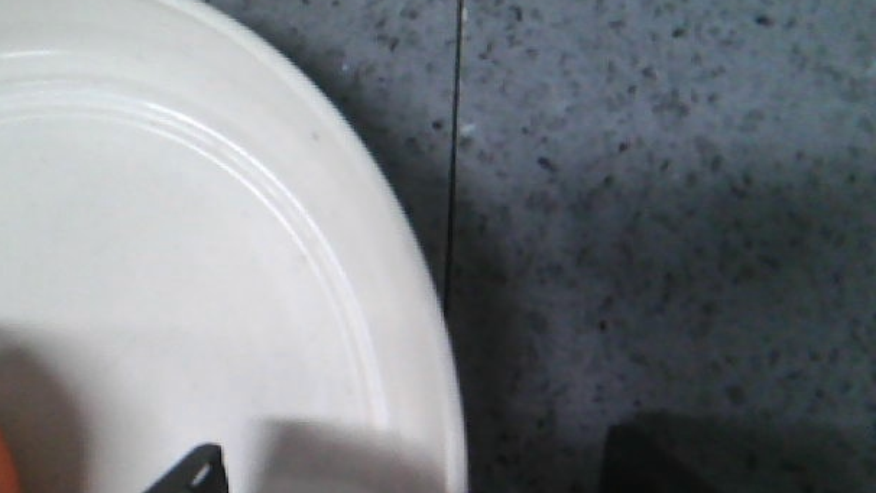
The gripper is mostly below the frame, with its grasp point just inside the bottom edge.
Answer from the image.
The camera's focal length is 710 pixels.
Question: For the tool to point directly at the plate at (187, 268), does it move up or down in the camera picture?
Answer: Up

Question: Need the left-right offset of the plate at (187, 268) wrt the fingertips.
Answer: Left 0.045 m

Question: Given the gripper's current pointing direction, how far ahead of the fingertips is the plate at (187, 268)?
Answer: 0.034 m

